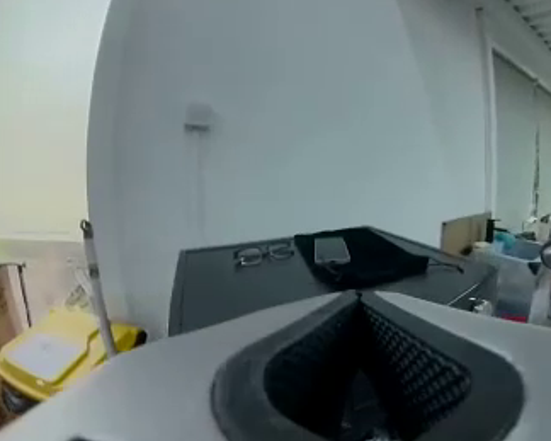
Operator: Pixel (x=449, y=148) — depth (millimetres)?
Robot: It's roughly 1314 millimetres from the lens.
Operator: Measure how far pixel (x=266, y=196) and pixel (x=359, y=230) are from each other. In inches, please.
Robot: Best guess: 15.8 inches.
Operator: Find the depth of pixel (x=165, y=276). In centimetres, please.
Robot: 96.1 centimetres from the camera.
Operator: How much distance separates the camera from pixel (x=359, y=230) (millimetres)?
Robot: It's about 770 millimetres away.
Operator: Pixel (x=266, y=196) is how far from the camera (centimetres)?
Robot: 101.4 centimetres, roughly.
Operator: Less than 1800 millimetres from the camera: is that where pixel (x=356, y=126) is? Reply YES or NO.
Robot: YES
